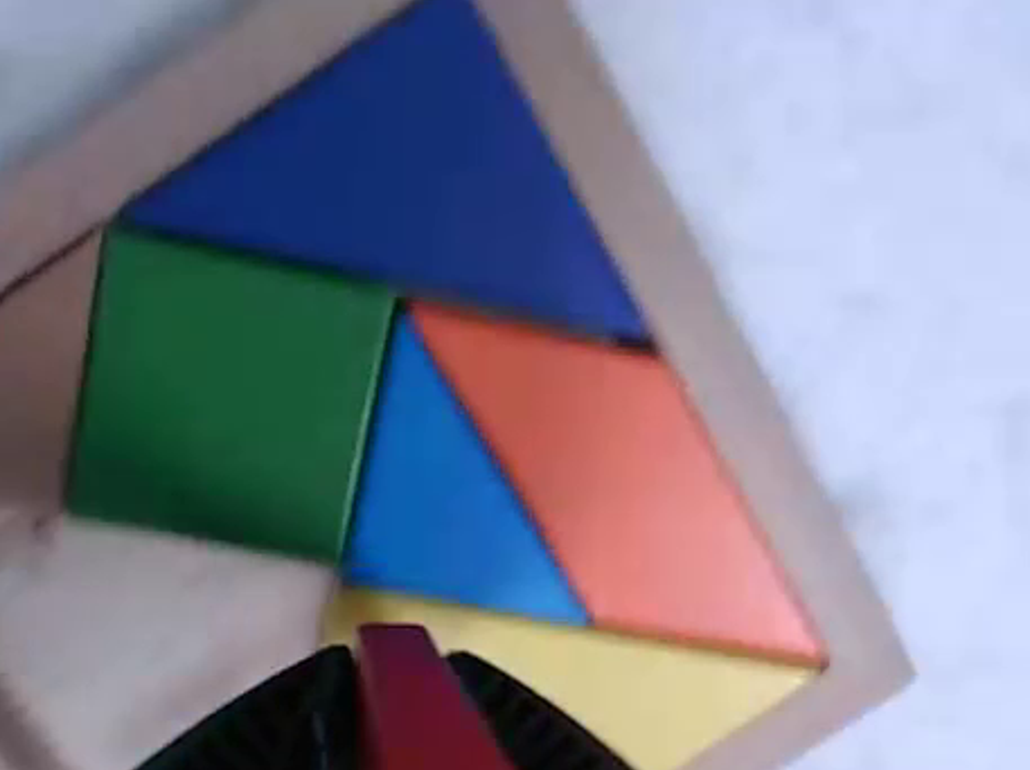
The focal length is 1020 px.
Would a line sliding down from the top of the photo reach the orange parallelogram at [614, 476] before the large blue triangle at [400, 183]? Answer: No
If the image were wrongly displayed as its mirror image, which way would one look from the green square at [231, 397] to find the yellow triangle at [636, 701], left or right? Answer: Left
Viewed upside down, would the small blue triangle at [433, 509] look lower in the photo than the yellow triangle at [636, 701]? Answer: Yes
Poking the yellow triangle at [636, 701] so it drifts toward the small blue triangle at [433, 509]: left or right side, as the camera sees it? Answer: Right
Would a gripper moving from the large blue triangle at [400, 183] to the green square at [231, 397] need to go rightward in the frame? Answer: No
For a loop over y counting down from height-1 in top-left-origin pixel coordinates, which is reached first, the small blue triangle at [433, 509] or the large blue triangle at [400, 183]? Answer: The small blue triangle
